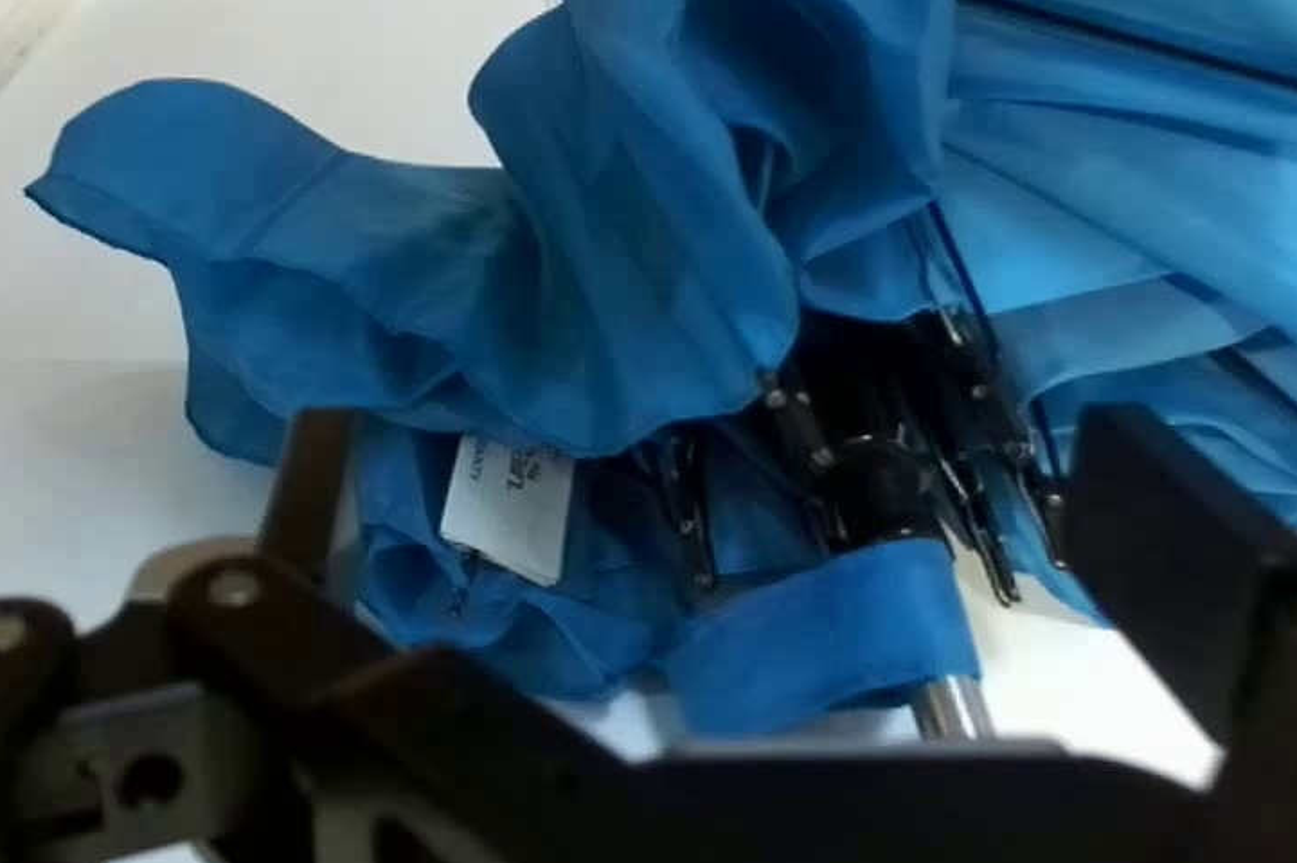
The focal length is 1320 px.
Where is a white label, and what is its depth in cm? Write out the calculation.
Pixel: (508, 507)
Edge pixels: (445, 500), (568, 522)
Apparent size = √((568 − 445)² + (522 − 500)²) = 125 px
Physical size ≈ 2.8 cm
Distance from the camera = focal length × physical size ÷ apparent size = 1320 × 2.8 ÷ 125 = 29.6 cm
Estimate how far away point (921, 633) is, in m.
0.237
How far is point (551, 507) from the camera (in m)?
0.290
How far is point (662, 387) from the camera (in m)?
0.238
